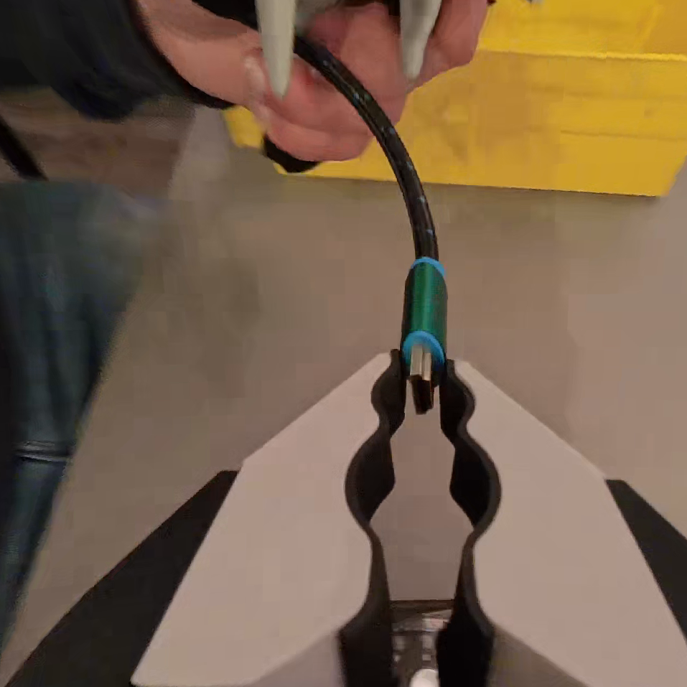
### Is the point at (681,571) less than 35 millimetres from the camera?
no

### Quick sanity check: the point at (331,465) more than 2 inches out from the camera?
yes

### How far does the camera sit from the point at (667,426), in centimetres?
29.4 centimetres

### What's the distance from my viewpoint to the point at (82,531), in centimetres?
31.3 centimetres

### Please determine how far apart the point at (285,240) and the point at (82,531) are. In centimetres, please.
21.3 centimetres

